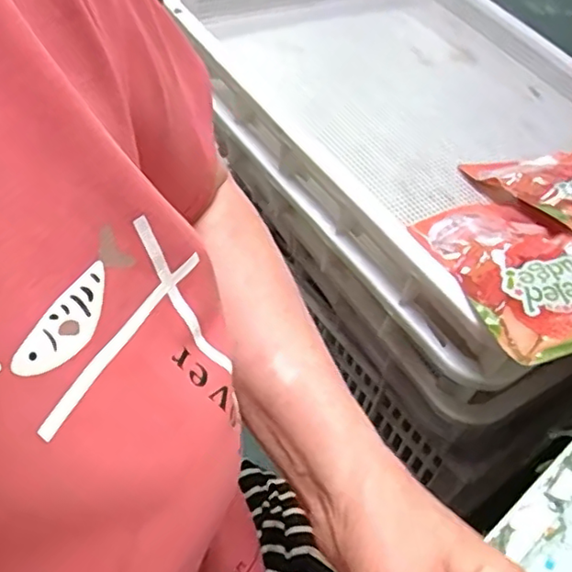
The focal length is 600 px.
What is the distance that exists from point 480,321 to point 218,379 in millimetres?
292

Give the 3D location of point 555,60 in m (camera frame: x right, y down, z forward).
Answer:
(0.383, -0.321, 0.832)

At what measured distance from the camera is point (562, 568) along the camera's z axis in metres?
0.407

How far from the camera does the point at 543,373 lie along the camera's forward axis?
567 millimetres

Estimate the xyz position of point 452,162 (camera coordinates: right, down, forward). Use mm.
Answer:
(198, -146, 700)

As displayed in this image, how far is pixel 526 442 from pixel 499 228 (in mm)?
281

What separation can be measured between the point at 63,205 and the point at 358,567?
0.193 metres

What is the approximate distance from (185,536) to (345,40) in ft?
2.493

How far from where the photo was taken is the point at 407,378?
2.050ft

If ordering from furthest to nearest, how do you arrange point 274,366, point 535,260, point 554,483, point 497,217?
point 497,217
point 535,260
point 554,483
point 274,366

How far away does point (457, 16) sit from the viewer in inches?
36.23

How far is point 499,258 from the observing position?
1.683ft

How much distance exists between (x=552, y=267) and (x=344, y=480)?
30.5 centimetres

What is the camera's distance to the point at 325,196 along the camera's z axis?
0.626 metres

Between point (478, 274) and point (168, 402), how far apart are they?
1.164ft

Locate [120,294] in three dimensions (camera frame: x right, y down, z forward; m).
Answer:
(-0.058, 0.003, 0.211)

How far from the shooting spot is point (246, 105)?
692 millimetres

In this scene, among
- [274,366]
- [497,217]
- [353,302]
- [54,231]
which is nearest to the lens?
[54,231]

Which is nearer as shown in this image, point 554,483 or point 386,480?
point 386,480

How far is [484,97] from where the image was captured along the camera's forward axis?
2.679ft

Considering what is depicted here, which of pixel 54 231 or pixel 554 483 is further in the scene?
pixel 554 483

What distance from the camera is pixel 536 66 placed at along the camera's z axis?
849 millimetres

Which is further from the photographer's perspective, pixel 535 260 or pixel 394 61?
pixel 394 61
